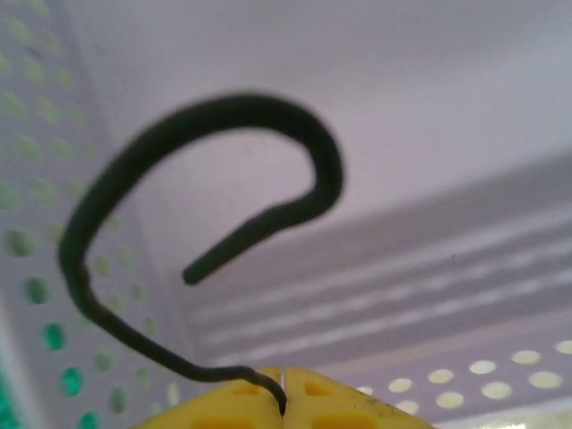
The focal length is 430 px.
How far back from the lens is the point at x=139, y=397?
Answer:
about 151 mm
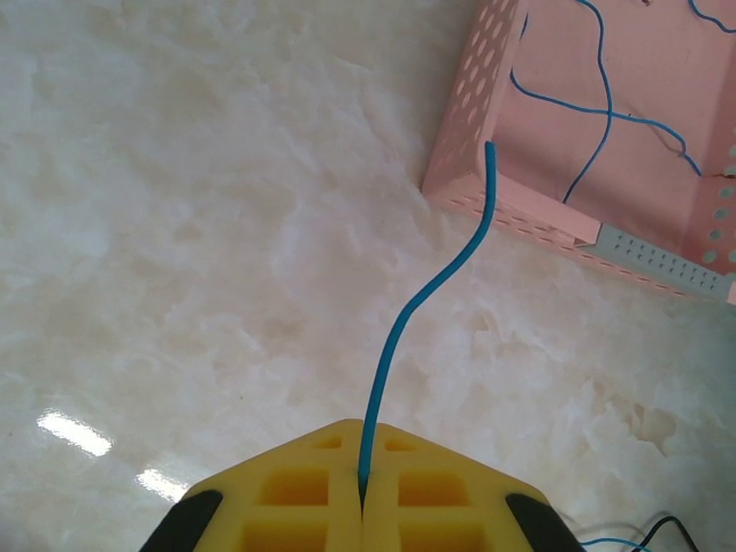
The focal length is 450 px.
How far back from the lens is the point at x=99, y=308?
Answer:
about 217 mm
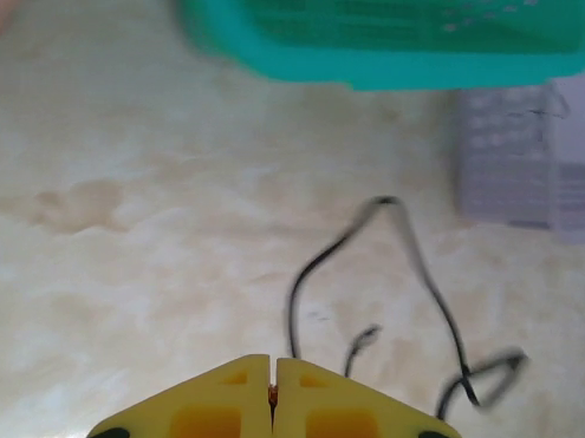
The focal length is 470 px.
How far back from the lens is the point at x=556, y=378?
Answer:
about 464 mm
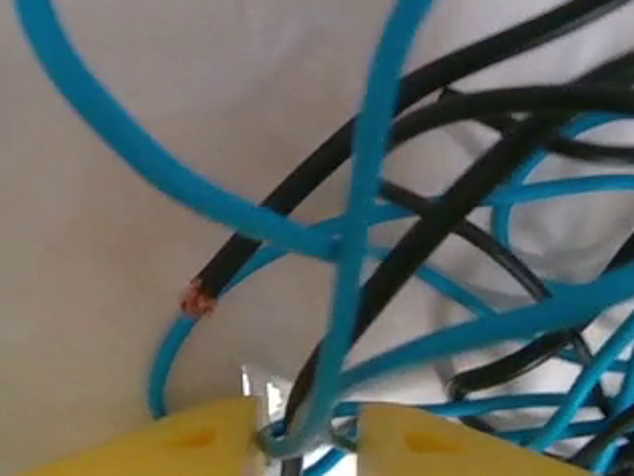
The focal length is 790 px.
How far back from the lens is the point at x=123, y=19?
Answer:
about 72 mm
